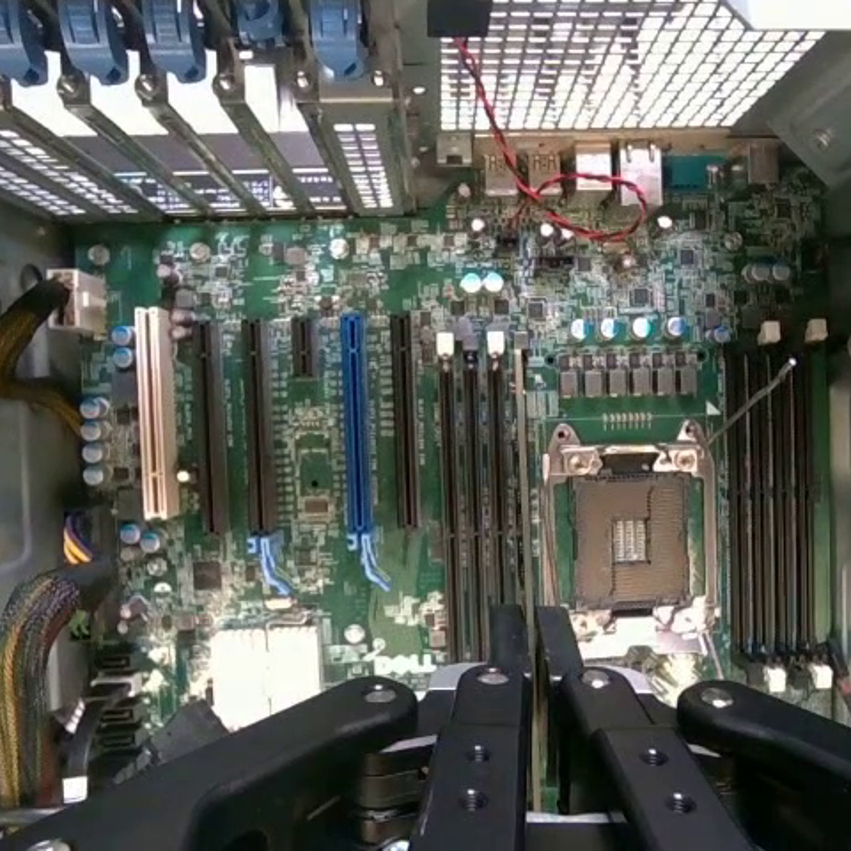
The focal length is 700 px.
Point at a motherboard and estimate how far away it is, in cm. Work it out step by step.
Location: (371, 429)
Endpoints: (83, 469), (827, 432)
Apparent size = √((827 − 83)² + (469 − 432)²) = 745 px
Real size ≈ 32.2 cm
Distance from the camera = focal length × real size / apparent size = 700 × 32.2 / 745 = 30.3 cm
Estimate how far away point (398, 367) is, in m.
0.294
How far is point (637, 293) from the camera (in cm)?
30.5
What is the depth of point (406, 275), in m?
0.301
